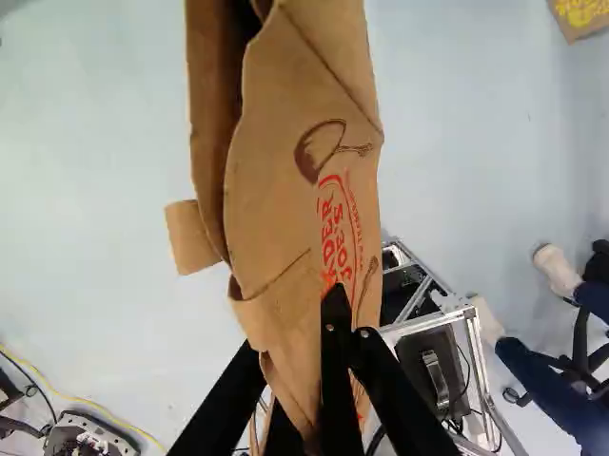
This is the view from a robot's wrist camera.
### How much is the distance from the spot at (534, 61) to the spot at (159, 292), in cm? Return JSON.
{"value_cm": 181.1}

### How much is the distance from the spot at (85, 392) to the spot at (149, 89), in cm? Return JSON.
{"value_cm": 176.6}

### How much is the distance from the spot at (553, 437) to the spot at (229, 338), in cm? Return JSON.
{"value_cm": 197.4}

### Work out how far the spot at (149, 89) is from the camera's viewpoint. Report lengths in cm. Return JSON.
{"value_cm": 84.4}

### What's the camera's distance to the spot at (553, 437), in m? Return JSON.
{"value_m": 1.261}

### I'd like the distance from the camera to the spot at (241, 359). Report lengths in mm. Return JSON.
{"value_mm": 110}

